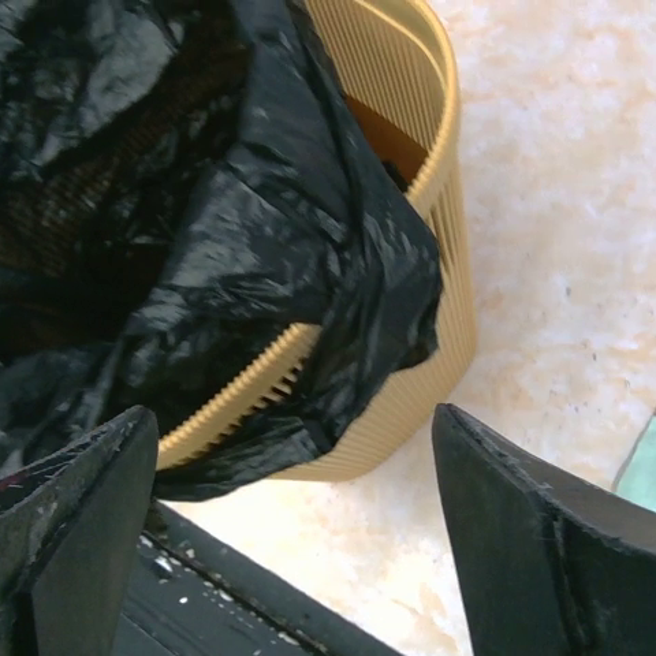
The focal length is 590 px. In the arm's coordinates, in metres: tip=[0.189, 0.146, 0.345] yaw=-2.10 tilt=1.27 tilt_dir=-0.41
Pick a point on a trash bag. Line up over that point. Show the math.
Trash bag: pixel (153, 211)
Where the gripper would land: (455, 516)
Offset right in the picture ~ -0.161 m
Offset up in the picture ~ 0.185 m
Picture right, in the arm's axes = (cos(yaw), sin(yaw)) = (cos(-2.10), sin(-2.10)) = (-0.505, -0.863)
Picture up, in the arm's axes = (-sin(yaw), cos(yaw)) = (0.863, -0.505)
Move = offset right * picture right + offset up * picture up = -0.161 * (-0.505, -0.863) + 0.185 * (0.863, -0.505) = (0.241, 0.046) m
New position = tip + move = (0.189, 0.146) + (0.241, 0.046) = (0.430, 0.192) m
Distance to move = sqrt(0.241**2 + 0.046**2) = 0.245 m
Lined up already (within 0.02 m)? 0.245 >= 0.02, so no
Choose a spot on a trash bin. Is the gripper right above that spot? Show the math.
Trash bin: pixel (383, 34)
Where the gripper would land: (455, 516)
Offset right in the picture ~ 0.016 m (measured parallel to the ground, though from here the point appears left of the landing spot)
Offset up in the picture ~ 0.192 m
Picture right, in the arm's axes = (cos(yaw), sin(yaw)) = (cos(-2.10), sin(-2.10)) = (-0.505, -0.863)
Picture up, in the arm's axes = (-sin(yaw), cos(yaw)) = (0.863, -0.505)
Move = offset right * picture right + offset up * picture up = 0.016 * (-0.505, -0.863) + 0.192 * (0.863, -0.505) = (0.158, -0.111) m
New position = tip + move = (0.189, 0.146) + (0.158, -0.111) = (0.347, 0.035) m
Distance to move = sqrt(0.158**2 + (-0.111)**2) = 0.193 m
Lined up (within 0.02 m)? 0.193 >= 0.02, so no
